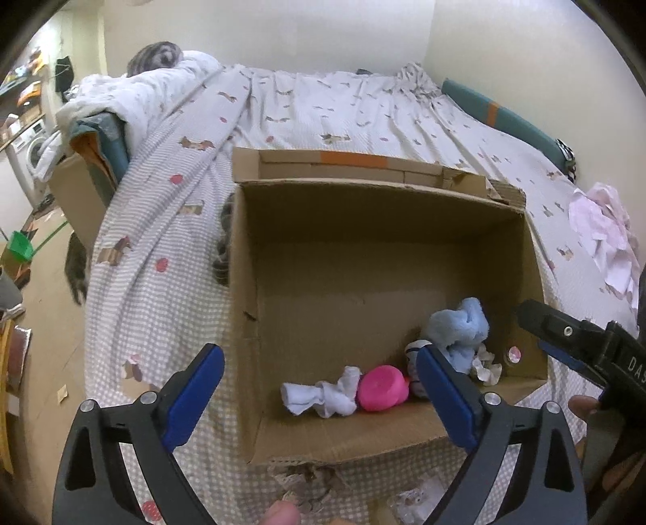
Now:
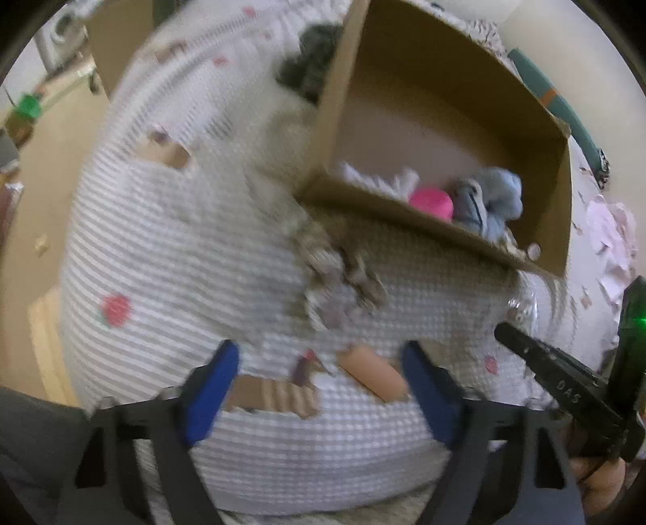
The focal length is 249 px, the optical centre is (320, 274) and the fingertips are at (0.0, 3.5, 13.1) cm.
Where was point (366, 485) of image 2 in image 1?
out of view
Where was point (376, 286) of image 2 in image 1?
[337, 480]
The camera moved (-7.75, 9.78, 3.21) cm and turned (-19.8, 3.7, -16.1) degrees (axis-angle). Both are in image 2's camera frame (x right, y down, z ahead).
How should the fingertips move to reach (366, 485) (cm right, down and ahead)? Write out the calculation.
Match in image 1: out of view, so can't triangulate
Depth by eye ≈ 14.1 cm
Right of the camera ≈ 3.6 cm
Down from the camera ≈ 16.5 cm
From the fingertips = (right, down, depth) − fingertips = (3.6, 16.5, 14.1) − (0.0, 3.5, 13.1) = (3.6, 13.0, 1.0) cm
Between the fingers? no
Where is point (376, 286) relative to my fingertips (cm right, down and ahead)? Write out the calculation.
Match in image 1: (337, 480)
Lens distortion: too large to triangulate
Depth by eye ≈ 17.5 cm
Right of the camera = (x − centre x) × depth ÷ focal length = (376 − 320) × 17.5 ÷ 249 = 3.9 cm
Down from the camera = (y − centre y) × depth ÷ focal length = (286 − 274) × 17.5 ÷ 249 = 0.8 cm
From the fingertips = (right, down, depth) − fingertips = (3.9, 0.8, 17.5) − (0.0, 3.5, 13.1) = (3.9, -2.7, 4.4) cm
Between the fingers? no
